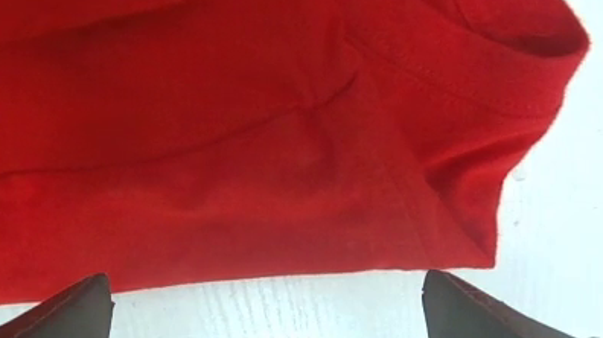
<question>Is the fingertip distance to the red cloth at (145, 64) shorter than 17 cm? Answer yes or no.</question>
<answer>yes</answer>
